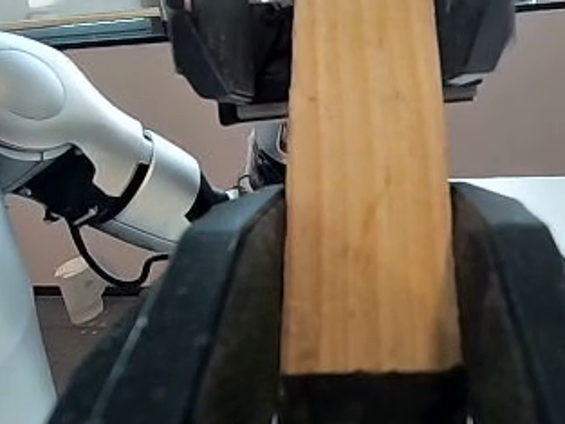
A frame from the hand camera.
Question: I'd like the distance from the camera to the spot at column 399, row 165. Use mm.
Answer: From the lens, the spot at column 399, row 165 is about 96 mm away.

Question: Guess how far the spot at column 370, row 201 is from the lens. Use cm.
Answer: The distance from the camera to the spot at column 370, row 201 is 9.6 cm.

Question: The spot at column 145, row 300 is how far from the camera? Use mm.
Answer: From the lens, the spot at column 145, row 300 is about 71 mm away.

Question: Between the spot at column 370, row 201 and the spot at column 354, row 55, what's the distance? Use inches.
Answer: A string stretched from the spot at column 370, row 201 to the spot at column 354, row 55 would measure 1.2 in.

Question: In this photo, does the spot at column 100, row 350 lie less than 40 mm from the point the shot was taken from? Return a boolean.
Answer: false

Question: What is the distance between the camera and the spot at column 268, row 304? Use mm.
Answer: The camera sees the spot at column 268, row 304 at a depth of 83 mm.

